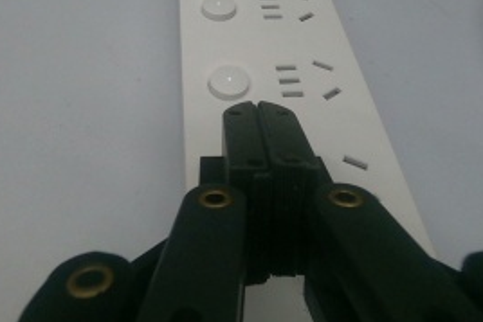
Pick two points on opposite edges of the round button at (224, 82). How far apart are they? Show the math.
Physical size ≈ 1.5 cm
Opposite edges: (208, 82), (249, 82)
Size in the image = 249 - 208 = 41 px
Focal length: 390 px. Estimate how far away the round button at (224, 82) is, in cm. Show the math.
Distance = focal length · physical size / size in the image = 390 · 1.5 / 41 = 14.3 cm
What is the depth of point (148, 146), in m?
0.160
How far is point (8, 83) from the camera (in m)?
0.178
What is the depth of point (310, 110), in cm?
13.6
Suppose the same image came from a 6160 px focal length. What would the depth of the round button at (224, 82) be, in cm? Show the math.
Distance = focal length · physical size / size in the image = 6160 · 1.5 / 41 = 225.4 cm
